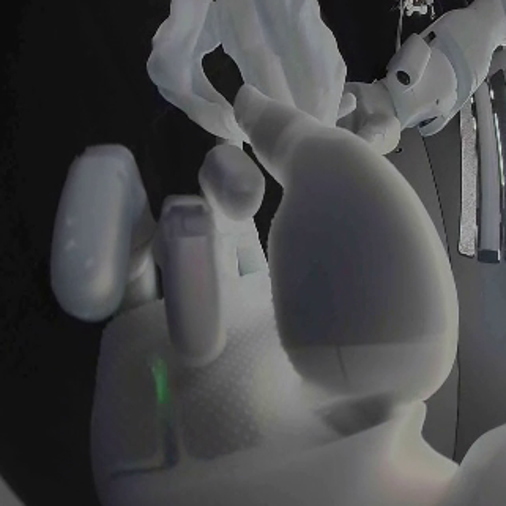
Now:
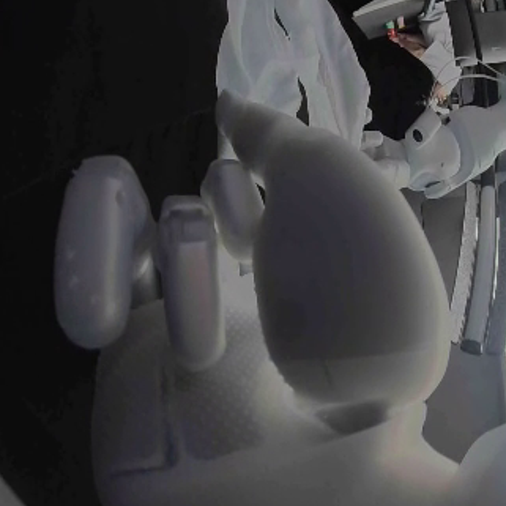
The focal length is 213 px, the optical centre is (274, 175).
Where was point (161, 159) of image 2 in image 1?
[141, 176]
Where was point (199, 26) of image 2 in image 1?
[141, 22]
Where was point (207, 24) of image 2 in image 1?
[149, 16]
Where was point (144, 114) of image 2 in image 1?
[111, 141]
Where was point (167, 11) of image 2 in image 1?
[104, 26]
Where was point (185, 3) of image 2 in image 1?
[120, 8]
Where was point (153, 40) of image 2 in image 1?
[98, 62]
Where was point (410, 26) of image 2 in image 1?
out of view
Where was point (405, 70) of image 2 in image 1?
out of view
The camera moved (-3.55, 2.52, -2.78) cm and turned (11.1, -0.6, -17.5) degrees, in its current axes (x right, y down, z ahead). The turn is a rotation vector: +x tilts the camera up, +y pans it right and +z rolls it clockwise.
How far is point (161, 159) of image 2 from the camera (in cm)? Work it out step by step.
In image 1: (141, 176)
Lens distortion: too large to triangulate
Depth ≈ 51.3 cm
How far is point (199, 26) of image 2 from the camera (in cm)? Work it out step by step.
In image 1: (141, 22)
Lens distortion: too large to triangulate
Depth ≈ 61.4 cm
